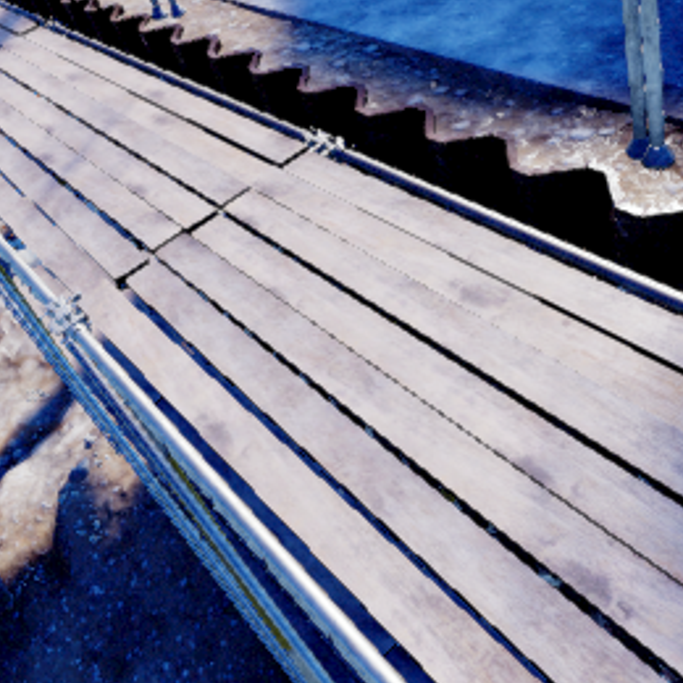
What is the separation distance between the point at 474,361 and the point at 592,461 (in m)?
0.55

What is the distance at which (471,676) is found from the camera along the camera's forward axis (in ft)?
6.77

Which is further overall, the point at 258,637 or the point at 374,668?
the point at 258,637

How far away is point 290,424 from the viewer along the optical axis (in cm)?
280

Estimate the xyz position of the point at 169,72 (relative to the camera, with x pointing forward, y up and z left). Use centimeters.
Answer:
(539, 177, 112)

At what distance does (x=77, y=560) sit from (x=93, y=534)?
0.40 metres

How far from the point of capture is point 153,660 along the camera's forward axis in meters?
9.98

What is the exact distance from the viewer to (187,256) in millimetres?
3710

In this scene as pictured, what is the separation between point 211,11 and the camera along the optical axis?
5561mm

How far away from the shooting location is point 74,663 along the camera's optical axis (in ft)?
34.5

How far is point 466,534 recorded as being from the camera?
2311mm

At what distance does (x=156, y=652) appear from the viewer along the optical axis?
395 inches

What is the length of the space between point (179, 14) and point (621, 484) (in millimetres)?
4682

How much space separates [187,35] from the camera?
542 cm

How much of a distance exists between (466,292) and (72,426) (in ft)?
38.8

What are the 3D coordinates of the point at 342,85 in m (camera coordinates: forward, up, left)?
(4.15, 1.29, -0.01)

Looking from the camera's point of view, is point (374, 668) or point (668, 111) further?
point (668, 111)

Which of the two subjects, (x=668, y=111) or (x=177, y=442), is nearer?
(x=177, y=442)

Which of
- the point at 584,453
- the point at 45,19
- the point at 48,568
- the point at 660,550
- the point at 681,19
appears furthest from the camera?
the point at 48,568

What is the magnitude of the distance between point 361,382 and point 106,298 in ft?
4.62

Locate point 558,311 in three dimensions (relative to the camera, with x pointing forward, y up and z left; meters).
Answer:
(2.84, 0.11, -0.73)

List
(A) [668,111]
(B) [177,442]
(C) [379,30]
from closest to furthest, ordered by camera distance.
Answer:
1. (B) [177,442]
2. (A) [668,111]
3. (C) [379,30]

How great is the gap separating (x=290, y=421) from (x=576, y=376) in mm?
930
